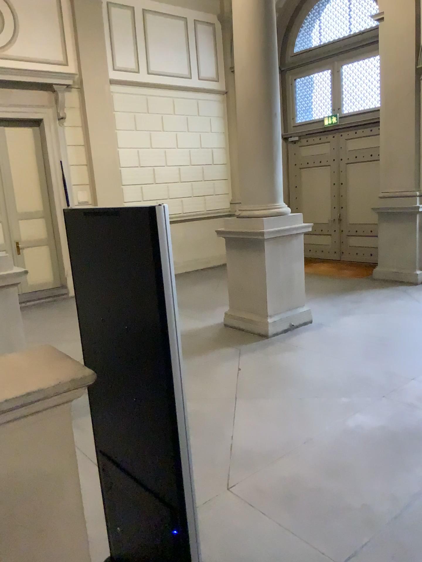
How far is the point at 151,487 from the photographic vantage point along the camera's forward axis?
187cm

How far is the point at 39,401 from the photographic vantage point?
1.46 metres

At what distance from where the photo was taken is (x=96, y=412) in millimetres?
2129

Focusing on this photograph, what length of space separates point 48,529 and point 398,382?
11.3ft

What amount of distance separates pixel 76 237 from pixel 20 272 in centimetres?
218

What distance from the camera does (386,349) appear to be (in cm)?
495

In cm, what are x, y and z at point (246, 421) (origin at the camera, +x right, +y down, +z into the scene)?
(27, 113, 371)

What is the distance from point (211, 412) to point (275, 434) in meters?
0.63

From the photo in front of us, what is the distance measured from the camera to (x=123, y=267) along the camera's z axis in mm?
1715

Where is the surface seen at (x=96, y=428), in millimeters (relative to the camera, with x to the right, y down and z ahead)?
(-534, 691, 2168)

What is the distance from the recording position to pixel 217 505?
9.10 feet

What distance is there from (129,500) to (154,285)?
1.08m

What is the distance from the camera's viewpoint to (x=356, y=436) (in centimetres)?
339

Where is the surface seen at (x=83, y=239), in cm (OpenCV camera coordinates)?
(-53, -17, 194)

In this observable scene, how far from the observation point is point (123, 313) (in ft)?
5.86

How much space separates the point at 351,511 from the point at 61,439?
1857 millimetres

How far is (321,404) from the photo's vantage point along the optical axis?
391 cm
